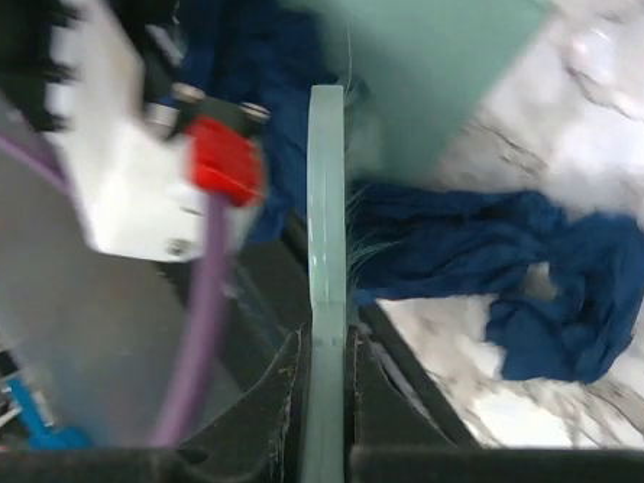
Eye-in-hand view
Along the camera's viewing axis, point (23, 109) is 19.8 cm out.
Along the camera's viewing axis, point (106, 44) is 16.1 cm out.
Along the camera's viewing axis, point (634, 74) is 19.3 cm out.
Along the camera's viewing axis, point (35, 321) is 62.4 cm out.
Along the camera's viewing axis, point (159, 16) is 17.9 cm out.
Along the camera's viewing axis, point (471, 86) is 23.2 cm out.
